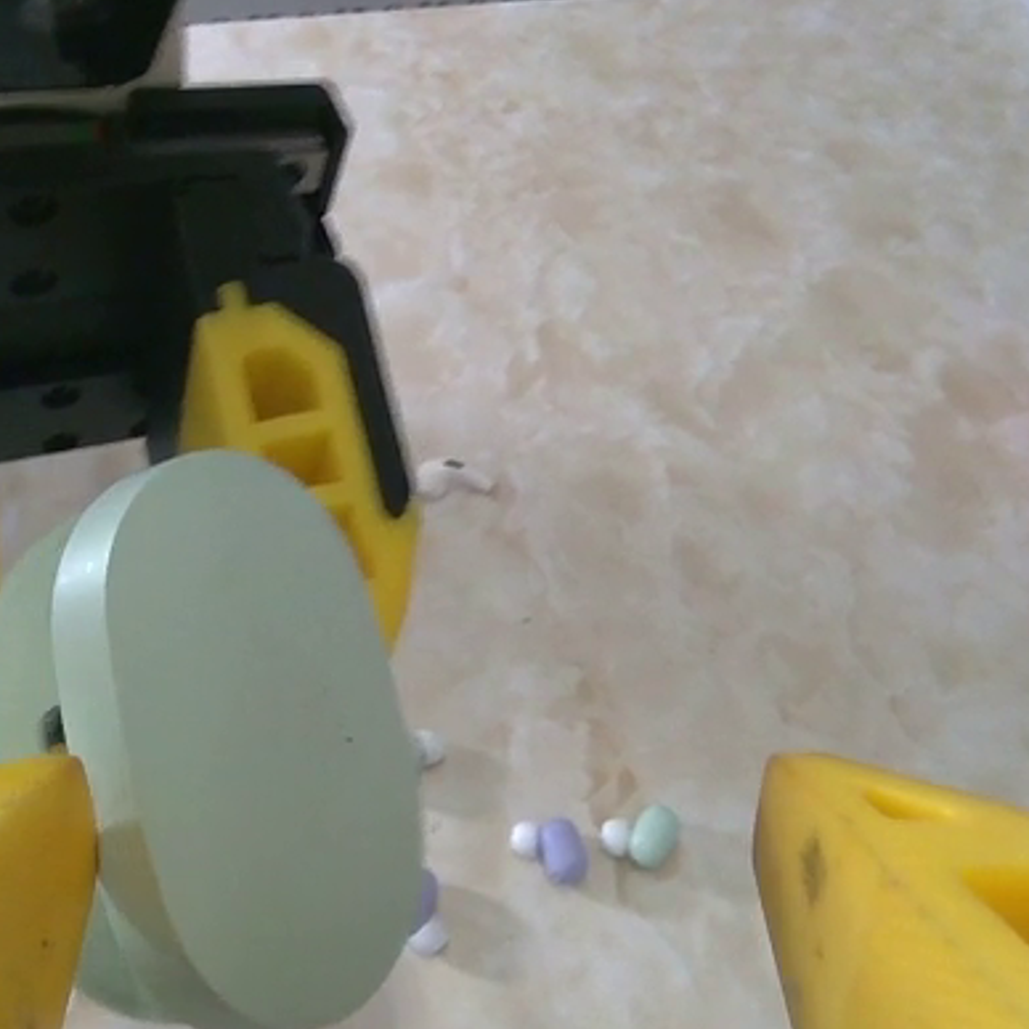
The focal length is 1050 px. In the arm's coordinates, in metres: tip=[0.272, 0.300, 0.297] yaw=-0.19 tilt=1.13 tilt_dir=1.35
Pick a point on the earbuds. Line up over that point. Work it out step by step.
Earbuds: at (560, 844)
Spot straight below the gripper: (422, 849)
Error right in the picture ≈ 0.060 m
Error up in the picture ≈ 0.077 m
Picture right, in the arm's axes = (cos(yaw), sin(yaw)) = (cos(-0.19), sin(-0.19)) = (0.982, -0.189)
Picture up, in the arm's axes = (-sin(yaw), cos(yaw)) = (0.189, 0.982)
Move = error right * picture right + error up * picture up = 0.060 * (0.982, -0.189) + 0.077 * (0.189, 0.982) = (0.073, 0.064) m
Goal = tip + move = (0.272, 0.300) + (0.073, 0.064) = (0.345, 0.364) m
Length of the move = sqrt(0.073^2 + 0.064^2) = 0.097 m
Lined up before the move (within 0.02 m)? 0.097 >= 0.02, so no
